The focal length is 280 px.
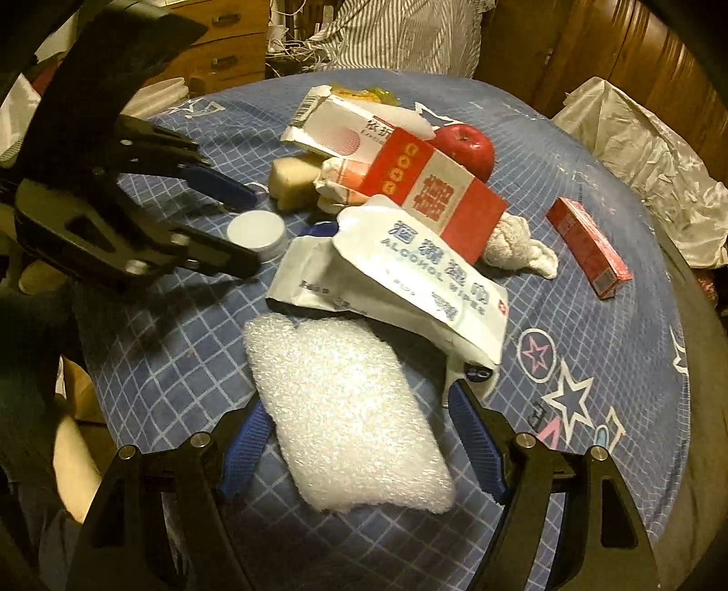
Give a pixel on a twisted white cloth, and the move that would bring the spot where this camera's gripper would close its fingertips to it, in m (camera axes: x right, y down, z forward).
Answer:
(519,246), offset (0.122, -0.088, 0.065)

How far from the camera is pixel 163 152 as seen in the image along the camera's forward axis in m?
0.14

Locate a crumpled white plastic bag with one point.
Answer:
(646, 150)

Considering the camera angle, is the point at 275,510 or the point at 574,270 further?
the point at 574,270

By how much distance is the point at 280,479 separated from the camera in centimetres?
11.8

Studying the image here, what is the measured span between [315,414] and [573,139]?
1190 millimetres

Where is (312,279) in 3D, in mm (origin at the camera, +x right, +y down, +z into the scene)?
(-29, -17, 153)

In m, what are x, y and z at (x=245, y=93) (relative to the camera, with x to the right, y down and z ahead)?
(-0.198, -0.362, 0.328)

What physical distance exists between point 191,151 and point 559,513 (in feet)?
1.23

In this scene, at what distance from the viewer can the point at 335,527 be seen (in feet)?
0.36

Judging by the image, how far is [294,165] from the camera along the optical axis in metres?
0.20

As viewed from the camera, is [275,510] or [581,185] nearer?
[275,510]

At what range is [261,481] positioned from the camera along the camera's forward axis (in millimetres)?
115

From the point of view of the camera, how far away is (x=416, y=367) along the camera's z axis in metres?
0.16

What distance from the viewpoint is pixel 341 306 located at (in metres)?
0.15

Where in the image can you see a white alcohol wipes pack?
(410, 282)

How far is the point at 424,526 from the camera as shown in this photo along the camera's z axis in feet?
0.38

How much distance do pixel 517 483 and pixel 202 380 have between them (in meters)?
0.16

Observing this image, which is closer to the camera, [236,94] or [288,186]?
[288,186]

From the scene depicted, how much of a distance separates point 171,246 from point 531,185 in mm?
420
